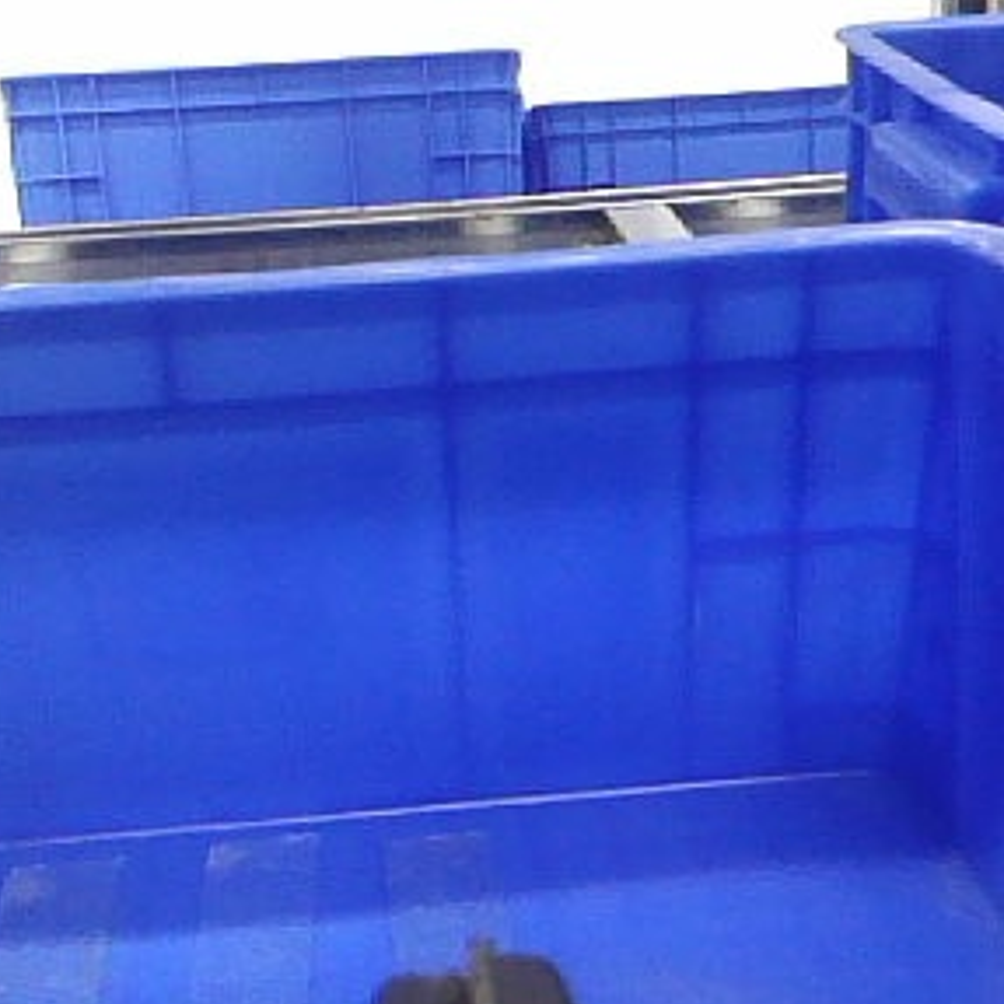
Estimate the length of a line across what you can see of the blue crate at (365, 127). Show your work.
Physical size: about 36.9 cm
Edges: (11, 152), (518, 122)
Size in pixels = sqrt((518 - 11)^2 + (152 - 122)^2) = 508 px
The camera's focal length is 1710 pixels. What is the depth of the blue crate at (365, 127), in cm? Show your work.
Distance = focal length * physical size / size in pixels = 1710 * 36.9 / 508 = 124.2 cm
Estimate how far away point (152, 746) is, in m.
0.459
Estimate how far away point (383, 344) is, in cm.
41.5
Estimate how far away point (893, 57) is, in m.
0.638
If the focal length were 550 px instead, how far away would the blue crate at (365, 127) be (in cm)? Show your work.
Distance = focal length * physical size / size in pixels = 550 * 36.9 / 508 = 40.0 cm
